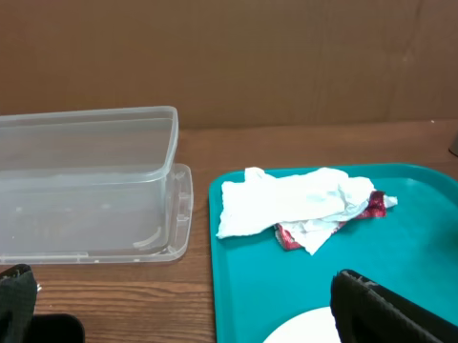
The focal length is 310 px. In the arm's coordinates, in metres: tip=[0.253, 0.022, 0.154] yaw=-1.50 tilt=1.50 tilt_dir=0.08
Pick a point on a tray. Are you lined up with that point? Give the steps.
Tray: pixel (418, 251)
Spot straight below the gripper: below the image
Offset right in the image ≈ 0.222 m
Offset up in the image ≈ 0.159 m
Image right, in the arm's axes = (cos(yaw), sin(yaw)) = (cos(-1.50), sin(-1.50)) = (0.071, -0.997)
Image up, in the arm's axes = (-sin(yaw), cos(yaw)) = (0.997, 0.071)
Move = offset right × image right + offset up × image up = 0.222 × (0.071, -0.997) + 0.159 × (0.997, 0.071) = (0.174, -0.210) m
Goal = tip + move = (0.253, 0.022) + (0.174, -0.210) = (0.427, -0.188) m
Distance to move = √(0.174² + (-0.210)²) = 0.273 m
Lined up (within 0.02 m)? 0.273 ≥ 0.02, so no
